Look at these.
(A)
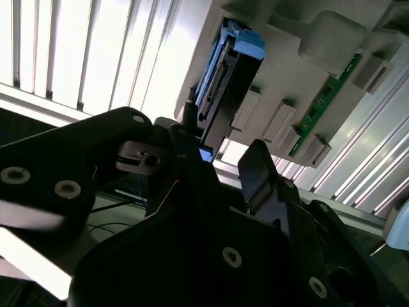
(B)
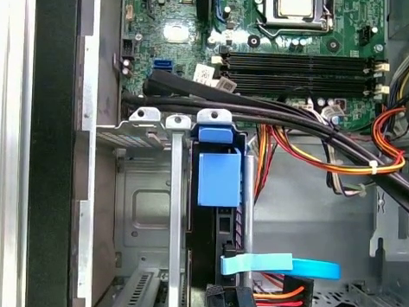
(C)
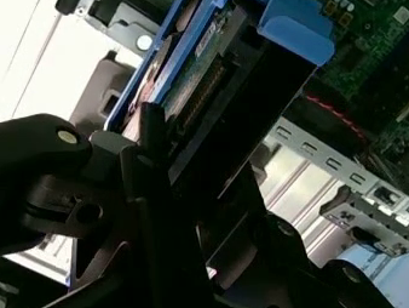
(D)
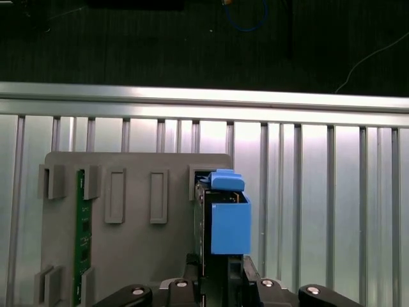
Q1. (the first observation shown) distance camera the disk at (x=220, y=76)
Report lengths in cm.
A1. 15.1 centimetres

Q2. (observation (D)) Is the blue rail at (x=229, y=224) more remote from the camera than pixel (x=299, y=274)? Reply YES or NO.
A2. NO

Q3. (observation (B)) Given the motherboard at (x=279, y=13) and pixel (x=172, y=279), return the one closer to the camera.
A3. Pixel (x=172, y=279)

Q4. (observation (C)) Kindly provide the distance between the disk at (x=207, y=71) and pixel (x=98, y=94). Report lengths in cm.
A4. 36.2 centimetres

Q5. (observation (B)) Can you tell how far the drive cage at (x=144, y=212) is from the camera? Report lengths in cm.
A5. 31.8 centimetres

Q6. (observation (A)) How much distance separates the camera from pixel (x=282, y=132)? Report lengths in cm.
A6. 31.9 centimetres

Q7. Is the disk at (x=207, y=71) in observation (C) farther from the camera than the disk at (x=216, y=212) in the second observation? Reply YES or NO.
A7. NO

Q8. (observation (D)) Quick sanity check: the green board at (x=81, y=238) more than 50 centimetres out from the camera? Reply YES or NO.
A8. NO

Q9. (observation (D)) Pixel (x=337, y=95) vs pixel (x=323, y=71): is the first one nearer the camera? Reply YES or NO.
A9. YES

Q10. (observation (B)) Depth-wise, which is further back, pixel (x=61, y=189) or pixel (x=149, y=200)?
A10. Pixel (x=149, y=200)

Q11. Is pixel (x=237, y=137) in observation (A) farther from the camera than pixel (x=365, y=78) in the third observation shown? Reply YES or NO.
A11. NO

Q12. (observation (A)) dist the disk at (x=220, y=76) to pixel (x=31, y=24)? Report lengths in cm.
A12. 25.8 centimetres

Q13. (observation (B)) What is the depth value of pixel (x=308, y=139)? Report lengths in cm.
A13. 32.7 centimetres

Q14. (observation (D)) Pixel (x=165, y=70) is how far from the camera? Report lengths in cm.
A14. 109.8 centimetres

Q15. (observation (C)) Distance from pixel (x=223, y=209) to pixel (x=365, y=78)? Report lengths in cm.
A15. 38.0 centimetres

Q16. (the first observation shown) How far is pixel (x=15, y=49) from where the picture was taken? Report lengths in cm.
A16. 29.4 centimetres

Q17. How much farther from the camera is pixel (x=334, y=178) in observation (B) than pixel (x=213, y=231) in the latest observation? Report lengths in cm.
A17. 14.0 centimetres

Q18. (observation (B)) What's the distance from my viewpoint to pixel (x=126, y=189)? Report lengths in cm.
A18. 31.8 centimetres

